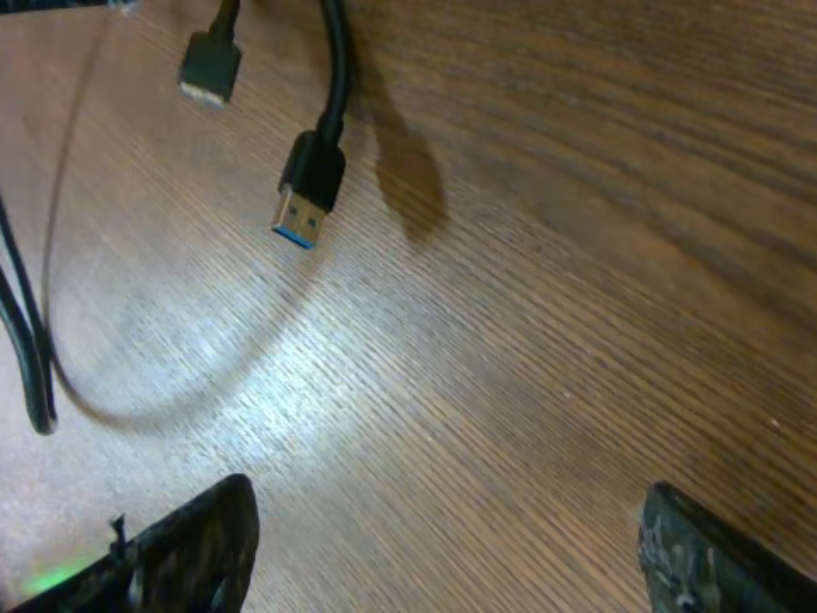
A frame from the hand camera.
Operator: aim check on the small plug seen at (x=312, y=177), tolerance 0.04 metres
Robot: No.
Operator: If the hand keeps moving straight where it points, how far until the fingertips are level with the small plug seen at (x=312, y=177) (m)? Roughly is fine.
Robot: 0.09
